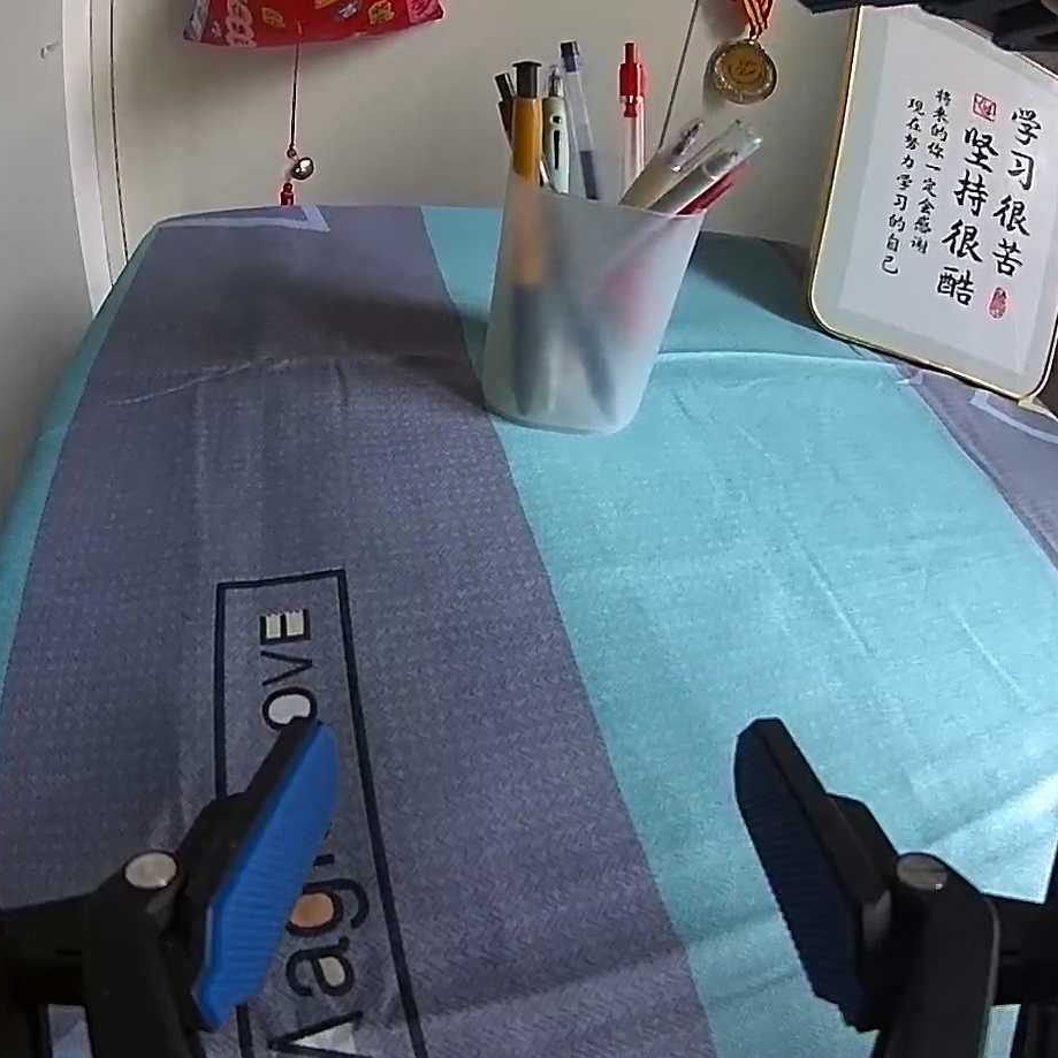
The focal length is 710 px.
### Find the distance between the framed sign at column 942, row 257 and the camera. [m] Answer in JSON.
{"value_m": 0.366}

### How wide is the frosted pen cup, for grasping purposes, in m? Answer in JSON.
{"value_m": 0.064}

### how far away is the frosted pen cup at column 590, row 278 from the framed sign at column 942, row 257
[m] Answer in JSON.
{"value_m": 0.287}

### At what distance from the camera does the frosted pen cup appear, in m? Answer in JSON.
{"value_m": 0.226}

